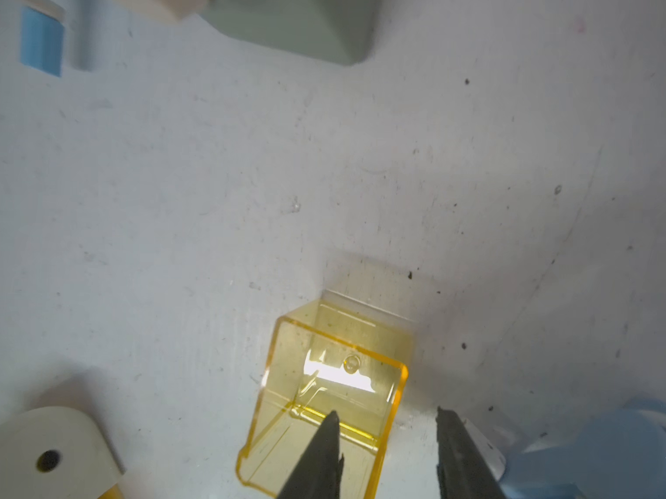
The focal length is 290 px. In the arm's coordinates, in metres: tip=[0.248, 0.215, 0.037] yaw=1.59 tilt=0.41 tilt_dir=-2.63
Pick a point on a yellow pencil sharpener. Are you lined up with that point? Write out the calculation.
Yellow pencil sharpener: pixel (342, 346)
Spot straight below the gripper: (388, 383)
Error right in the image ≈ -0.019 m
Error up in the image ≈ 0.013 m
Image right, in the arm's axes = (cos(yaw), sin(yaw)) = (cos(1.59), sin(1.59)) = (-0.019, 1.000)
Image up, in the arm's axes = (-sin(yaw), cos(yaw)) = (-1.000, -0.019)
Move = error right × image right + error up × image up = -0.019 × (-0.019, 1.000) + 0.013 × (-1.000, -0.019) = (-0.013, -0.019) m
Target = tip + move = (0.248, 0.215) + (-0.013, -0.019) = (0.235, 0.196) m
Length of the move = √((-0.013)² + (-0.019)²) = 0.023 m
Lined up (within 0.02 m)? 0.023 ≥ 0.02, so no
